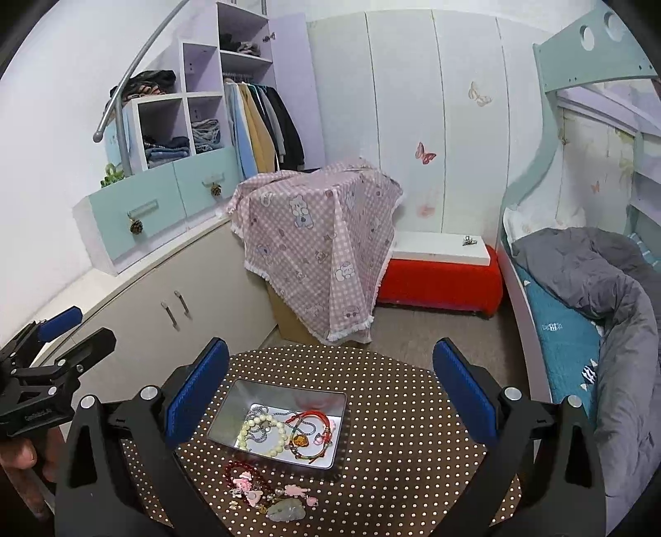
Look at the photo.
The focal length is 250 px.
How far are the round brown dotted table at pixel (413, 438) and the cream cabinet at pixel (198, 306) from each other?
(A) 87.9 centimeters (B) 132.7 centimeters (C) 58.2 centimeters (D) 38.5 centimeters
A
How much distance separates the camera from the open metal tin at pixel (288, 392)?
(A) 51.8 centimeters (B) 97.2 centimeters (C) 14.7 centimeters (D) 27.6 centimeters
D
Depth of the cream cabinet at pixel (198, 306) from the viewer?
(A) 88.3 centimeters (B) 139.1 centimeters
A
What distance separates the round brown dotted table at pixel (413, 438) from the camera?
(A) 53.8 centimeters (B) 24.7 centimeters (C) 11.4 centimeters
B
Is pixel (238, 391) less than 60 centimeters away from where the picture was taken?
(A) No (B) Yes
B
Pixel (255, 124) further away than pixel (279, 92)?
(A) Yes (B) No
B
How far is pixel (266, 354) from me, looking through this camera?
(A) 86.4 centimeters (B) 40.7 centimeters
B
Say the depth of pixel (380, 205).
(A) 76.1 centimeters (B) 123.3 centimeters
B
